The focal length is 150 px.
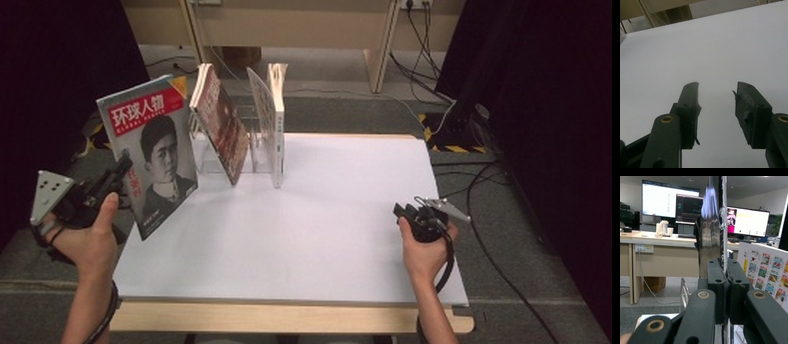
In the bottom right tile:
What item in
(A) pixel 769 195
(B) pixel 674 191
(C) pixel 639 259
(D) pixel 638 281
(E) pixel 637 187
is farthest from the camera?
(E) pixel 637 187

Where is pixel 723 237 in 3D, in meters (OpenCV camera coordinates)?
(0.012, -0.014, 0.091)

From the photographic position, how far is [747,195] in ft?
16.673

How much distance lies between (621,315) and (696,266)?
87.3cm

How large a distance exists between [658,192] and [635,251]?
8.472 ft

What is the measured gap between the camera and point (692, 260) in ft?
5.437

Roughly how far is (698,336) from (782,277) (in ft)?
1.200

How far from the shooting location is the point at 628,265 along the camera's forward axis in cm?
154.2

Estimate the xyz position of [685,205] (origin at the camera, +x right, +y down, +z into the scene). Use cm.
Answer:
(-22.4, -65.8, 184.9)

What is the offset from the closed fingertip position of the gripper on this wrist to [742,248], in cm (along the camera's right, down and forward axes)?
(10.0, -4.1, 32.7)

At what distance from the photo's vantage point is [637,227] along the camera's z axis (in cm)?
476.6

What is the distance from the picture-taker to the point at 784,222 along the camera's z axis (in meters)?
1.439

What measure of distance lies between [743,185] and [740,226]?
3.102 meters

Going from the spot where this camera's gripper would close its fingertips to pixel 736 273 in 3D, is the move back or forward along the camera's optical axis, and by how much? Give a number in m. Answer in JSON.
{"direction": "back", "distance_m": 0.024}

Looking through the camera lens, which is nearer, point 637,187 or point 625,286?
point 625,286

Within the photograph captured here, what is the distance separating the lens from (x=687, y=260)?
1.646m

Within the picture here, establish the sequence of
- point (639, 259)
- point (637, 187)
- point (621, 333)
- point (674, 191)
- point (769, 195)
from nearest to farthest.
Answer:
point (621, 333) → point (639, 259) → point (674, 191) → point (769, 195) → point (637, 187)

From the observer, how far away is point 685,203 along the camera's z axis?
1.841m

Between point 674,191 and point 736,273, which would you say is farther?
point 674,191

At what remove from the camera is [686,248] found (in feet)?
5.253

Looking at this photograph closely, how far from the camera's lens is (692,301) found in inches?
2.64

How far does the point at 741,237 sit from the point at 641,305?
1.515 meters

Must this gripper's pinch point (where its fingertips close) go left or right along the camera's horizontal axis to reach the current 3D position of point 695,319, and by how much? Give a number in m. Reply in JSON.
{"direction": "left", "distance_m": 0.016}

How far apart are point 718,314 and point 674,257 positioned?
61.31 inches

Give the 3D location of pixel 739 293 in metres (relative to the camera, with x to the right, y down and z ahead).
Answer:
(0.018, 0.018, 0.078)

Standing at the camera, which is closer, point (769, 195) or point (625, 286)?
point (625, 286)

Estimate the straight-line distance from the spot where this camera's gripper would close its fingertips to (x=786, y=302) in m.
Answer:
0.311
